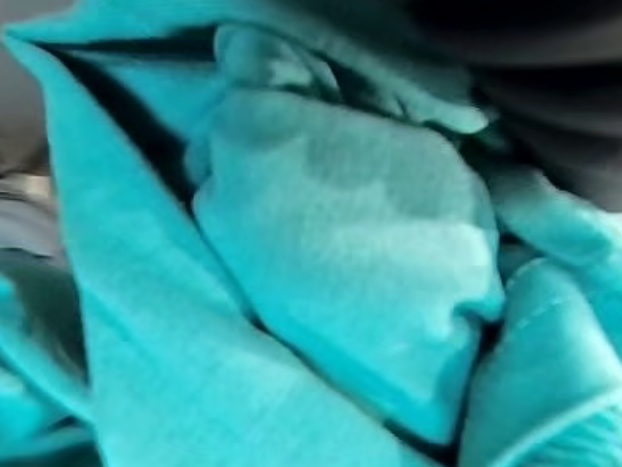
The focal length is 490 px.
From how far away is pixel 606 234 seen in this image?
7.8cm

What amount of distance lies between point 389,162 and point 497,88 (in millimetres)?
18

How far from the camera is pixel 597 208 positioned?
75 millimetres

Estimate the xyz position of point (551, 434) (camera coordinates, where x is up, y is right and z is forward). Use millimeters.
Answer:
(-32, 38, 77)

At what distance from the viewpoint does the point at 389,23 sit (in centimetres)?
7.7

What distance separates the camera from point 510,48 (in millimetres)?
62

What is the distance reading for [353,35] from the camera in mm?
77

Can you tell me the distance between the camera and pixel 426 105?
74 millimetres

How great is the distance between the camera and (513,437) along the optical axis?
0.079 meters

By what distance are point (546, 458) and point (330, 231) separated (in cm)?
5.2

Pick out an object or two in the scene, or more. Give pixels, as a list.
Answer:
- teal cloth (318, 248)

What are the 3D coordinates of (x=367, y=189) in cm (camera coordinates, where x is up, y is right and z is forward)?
(0.6, 0.8, 7.0)

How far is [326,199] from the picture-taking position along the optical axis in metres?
0.070
